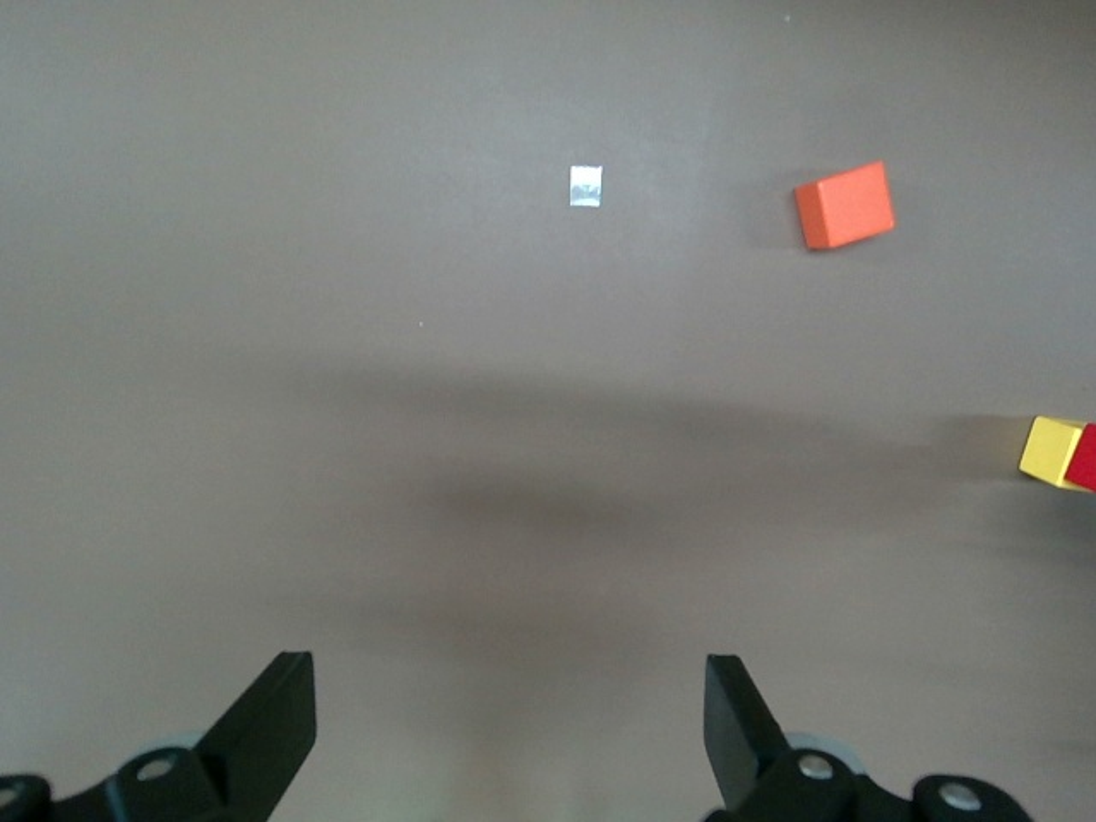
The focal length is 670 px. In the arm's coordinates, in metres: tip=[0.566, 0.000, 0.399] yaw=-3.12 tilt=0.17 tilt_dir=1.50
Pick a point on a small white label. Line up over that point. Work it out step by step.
Small white label: at (584, 175)
Where the gripper would land: (547, 370)
Error right in the image ~ 0.033 m
Error up in the image ~ 0.153 m
Image right, in the arm's axes = (cos(yaw), sin(yaw)) = (cos(-3.12), sin(-3.12)) = (-1.000, -0.022)
Image up, in the arm's axes = (-sin(yaw), cos(yaw)) = (0.022, -1.000)
Move = error right * image right + error up * image up = 0.033 * (-1.000, -0.022) + 0.153 * (0.022, -1.000) = (-0.030, -0.154) m
Goal = tip + move = (0.566, 0.000) + (-0.030, -0.154) = (0.536, -0.154) m
Distance to move = sqrt((-0.030)**2 + (-0.154)**2) = 0.157 m
Lined up already (within 0.02 m)? 0.157 >= 0.02, so no
